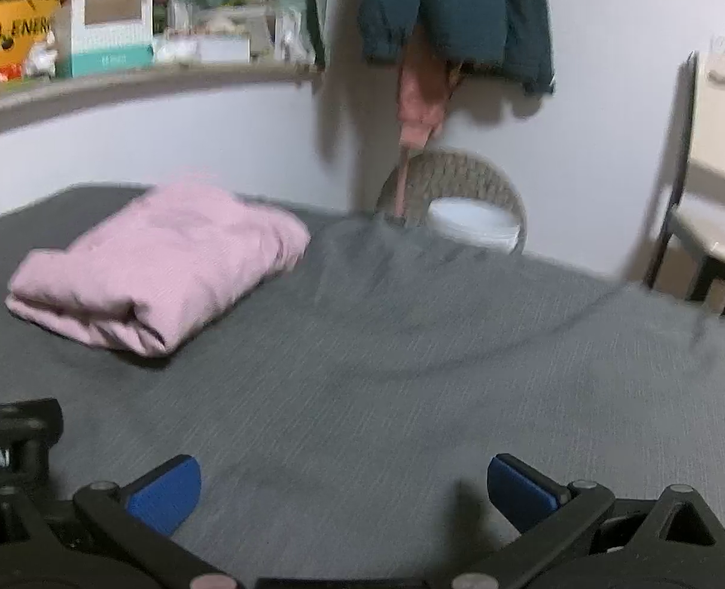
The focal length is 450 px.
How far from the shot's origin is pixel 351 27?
1.121 m

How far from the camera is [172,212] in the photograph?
27.8 cm

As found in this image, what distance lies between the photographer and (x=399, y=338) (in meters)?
0.235

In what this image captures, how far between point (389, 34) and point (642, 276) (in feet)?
3.711

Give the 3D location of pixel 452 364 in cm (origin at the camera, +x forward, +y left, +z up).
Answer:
(21.9, -4.5, -3.4)

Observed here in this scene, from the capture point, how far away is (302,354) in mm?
218

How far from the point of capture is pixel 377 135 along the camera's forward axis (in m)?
1.373

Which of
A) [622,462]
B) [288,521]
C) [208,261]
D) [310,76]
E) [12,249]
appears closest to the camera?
[288,521]

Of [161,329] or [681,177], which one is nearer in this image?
[161,329]

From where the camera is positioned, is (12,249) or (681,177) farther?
(681,177)

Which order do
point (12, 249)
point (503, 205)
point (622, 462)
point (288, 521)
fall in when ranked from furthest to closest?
point (503, 205)
point (12, 249)
point (622, 462)
point (288, 521)

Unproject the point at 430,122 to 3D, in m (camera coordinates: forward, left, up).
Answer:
(1.073, -0.174, 0.439)

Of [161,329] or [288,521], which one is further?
[161,329]

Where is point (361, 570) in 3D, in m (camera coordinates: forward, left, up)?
(0.121, 0.000, -0.086)

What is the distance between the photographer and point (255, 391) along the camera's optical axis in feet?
0.629

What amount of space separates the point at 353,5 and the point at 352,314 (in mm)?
1193

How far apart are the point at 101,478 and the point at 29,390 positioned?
8.0 centimetres

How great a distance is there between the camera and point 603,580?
4.9 centimetres

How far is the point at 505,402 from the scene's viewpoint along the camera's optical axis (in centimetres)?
19.6

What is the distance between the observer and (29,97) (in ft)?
1.315

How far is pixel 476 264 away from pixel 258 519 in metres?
0.242

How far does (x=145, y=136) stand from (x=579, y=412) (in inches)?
27.66

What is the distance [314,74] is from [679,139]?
1.112 meters
